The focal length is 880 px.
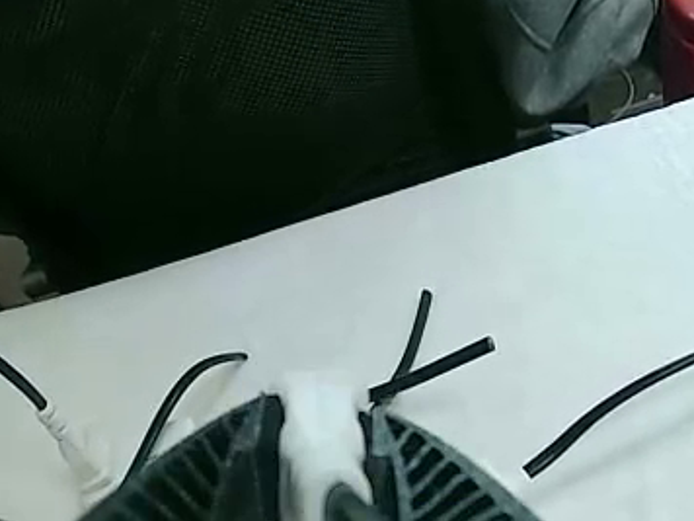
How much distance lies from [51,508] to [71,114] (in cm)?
27.1

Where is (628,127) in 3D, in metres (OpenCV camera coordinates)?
(0.142, -0.067, 0.453)

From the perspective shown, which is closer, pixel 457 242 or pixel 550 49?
pixel 457 242

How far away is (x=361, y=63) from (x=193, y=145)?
122 millimetres

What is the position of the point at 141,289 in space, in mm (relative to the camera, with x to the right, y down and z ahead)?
(-119, 17, 506)

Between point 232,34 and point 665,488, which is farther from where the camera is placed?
point 232,34

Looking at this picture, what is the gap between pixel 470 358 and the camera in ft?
1.173

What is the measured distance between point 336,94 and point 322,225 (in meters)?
0.124

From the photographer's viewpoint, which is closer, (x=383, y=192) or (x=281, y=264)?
(x=281, y=264)

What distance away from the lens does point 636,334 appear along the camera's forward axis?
0.339 metres

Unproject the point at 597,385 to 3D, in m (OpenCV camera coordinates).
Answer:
(0.092, 0.046, 0.326)

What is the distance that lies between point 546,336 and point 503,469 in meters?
0.067

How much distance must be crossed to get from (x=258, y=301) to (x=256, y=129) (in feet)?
0.555

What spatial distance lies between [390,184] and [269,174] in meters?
0.089

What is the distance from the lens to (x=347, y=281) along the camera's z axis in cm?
43.6

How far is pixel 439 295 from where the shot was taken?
0.402 metres

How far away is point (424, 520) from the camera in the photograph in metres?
0.105

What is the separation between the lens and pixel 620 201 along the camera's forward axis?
1.336ft

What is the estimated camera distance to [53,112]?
55.7 cm

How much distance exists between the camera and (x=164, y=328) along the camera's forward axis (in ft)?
1.523

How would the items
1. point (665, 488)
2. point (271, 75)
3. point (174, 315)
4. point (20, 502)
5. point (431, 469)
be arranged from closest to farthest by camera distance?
1. point (431, 469)
2. point (665, 488)
3. point (20, 502)
4. point (174, 315)
5. point (271, 75)

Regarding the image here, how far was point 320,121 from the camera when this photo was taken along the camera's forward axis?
0.587m

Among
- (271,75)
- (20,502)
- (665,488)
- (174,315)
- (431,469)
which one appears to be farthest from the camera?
(271,75)
